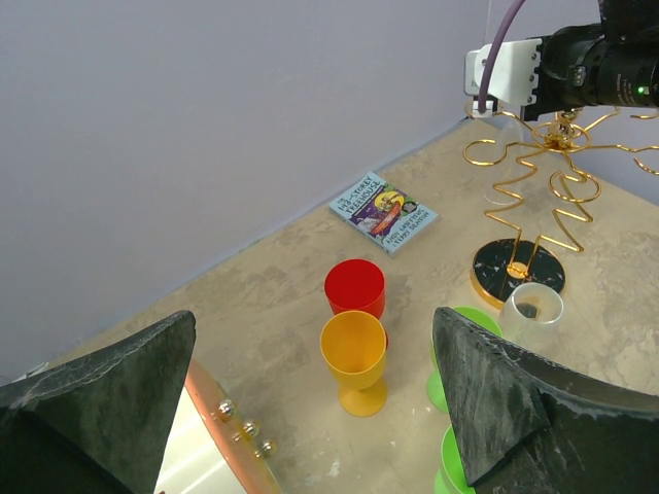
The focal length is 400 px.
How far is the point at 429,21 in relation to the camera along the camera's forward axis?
2.698 feet

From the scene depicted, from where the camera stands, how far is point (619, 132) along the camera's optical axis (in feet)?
2.65

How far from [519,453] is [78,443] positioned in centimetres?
9.0

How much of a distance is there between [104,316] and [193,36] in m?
0.52

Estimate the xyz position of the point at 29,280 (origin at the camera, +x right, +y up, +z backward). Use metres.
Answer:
(-0.485, -0.047, -0.629)

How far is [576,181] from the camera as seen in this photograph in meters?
0.85

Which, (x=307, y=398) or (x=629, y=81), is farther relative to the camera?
(x=307, y=398)

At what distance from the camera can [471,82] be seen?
387 mm

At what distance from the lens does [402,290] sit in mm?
725

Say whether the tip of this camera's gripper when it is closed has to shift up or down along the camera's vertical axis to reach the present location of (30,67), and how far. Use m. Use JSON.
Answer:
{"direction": "up", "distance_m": 0.250}

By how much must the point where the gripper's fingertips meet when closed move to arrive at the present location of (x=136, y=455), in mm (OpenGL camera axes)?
(-43, -28, 45)

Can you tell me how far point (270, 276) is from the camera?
0.79m

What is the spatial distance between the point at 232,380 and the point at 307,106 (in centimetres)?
51.0

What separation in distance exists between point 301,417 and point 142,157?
47.1 centimetres

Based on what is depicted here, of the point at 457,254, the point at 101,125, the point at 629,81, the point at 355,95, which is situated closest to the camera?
the point at 629,81

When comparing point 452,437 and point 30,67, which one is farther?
point 30,67

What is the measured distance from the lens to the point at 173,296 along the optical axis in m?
0.78

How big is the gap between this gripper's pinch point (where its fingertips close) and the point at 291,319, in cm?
57.9

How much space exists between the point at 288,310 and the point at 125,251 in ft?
1.00

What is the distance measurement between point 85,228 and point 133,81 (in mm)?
246

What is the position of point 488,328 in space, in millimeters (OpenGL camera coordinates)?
(187, -95, -484)

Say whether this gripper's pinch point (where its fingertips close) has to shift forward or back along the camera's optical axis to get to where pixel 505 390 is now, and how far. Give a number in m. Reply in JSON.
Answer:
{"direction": "back", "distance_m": 0.060}

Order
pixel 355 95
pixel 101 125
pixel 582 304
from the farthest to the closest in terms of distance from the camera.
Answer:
pixel 355 95 > pixel 582 304 > pixel 101 125

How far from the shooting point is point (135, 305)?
30.39 inches

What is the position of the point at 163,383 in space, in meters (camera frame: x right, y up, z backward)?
(-0.051, -0.040, -0.119)

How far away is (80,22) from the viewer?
19.31 inches

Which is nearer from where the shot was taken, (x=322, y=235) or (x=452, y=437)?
(x=452, y=437)
